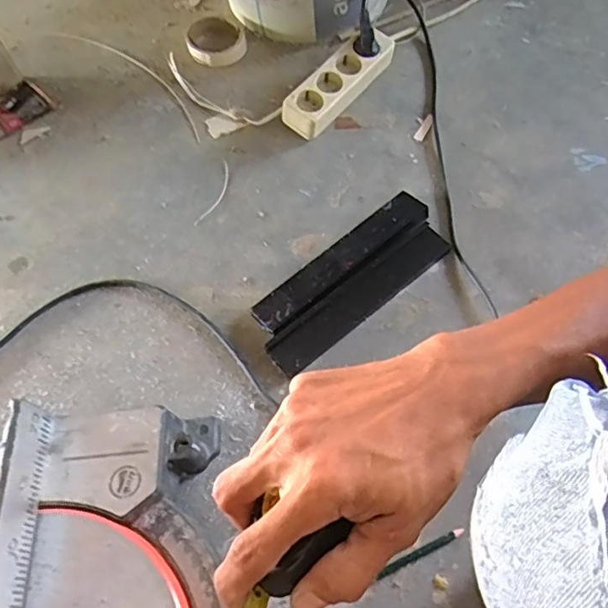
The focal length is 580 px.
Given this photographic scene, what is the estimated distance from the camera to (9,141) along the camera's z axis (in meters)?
0.830

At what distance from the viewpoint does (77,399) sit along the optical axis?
2.130 ft

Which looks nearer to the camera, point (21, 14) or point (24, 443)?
point (24, 443)

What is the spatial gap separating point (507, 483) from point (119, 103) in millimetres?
809

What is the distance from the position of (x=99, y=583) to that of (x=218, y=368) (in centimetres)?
23.3

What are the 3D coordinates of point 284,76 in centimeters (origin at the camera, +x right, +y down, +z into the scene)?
(-2.8, -34.5, 86.5)

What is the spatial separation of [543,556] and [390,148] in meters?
0.665

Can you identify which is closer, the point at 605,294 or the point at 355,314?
the point at 605,294

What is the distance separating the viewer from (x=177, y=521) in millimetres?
532

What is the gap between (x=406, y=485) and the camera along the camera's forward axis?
0.866ft

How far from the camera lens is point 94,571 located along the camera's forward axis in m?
0.497

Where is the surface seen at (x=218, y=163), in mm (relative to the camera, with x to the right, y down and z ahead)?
(-116, -193, 790)

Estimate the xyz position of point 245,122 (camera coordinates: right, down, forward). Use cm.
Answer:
(-8.3, -25.8, 81.7)

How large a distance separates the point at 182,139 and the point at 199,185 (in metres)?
0.089

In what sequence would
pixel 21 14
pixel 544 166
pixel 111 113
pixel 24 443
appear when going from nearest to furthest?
pixel 24 443, pixel 544 166, pixel 111 113, pixel 21 14

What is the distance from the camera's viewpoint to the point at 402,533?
0.266 meters

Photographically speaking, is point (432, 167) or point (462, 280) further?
point (432, 167)

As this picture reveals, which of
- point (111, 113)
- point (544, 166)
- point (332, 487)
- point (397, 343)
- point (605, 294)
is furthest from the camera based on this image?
point (111, 113)

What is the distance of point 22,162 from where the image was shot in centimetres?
81.4

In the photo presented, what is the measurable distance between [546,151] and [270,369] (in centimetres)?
47.2

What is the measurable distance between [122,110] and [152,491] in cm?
56.1

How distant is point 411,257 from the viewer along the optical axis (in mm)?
681

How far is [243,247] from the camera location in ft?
2.380
